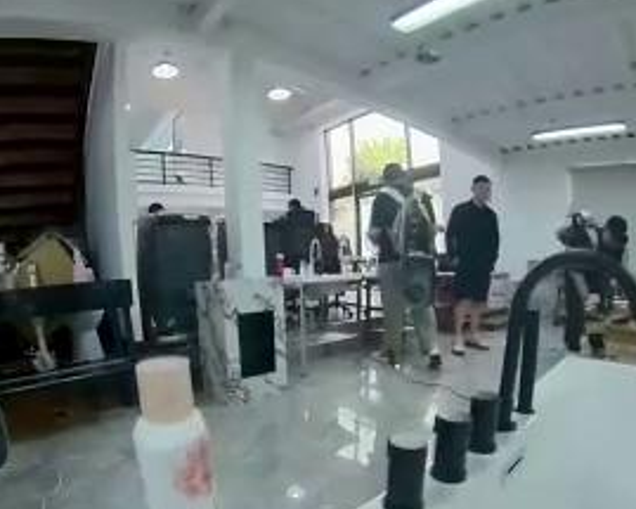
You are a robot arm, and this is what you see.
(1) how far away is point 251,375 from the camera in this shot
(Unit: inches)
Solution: 86.9 in
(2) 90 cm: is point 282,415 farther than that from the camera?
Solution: yes
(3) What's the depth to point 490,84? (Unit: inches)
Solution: 161.2 in
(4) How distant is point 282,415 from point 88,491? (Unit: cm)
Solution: 118.6 cm
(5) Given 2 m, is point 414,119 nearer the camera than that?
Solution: no
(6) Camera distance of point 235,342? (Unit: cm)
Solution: 214.7 cm
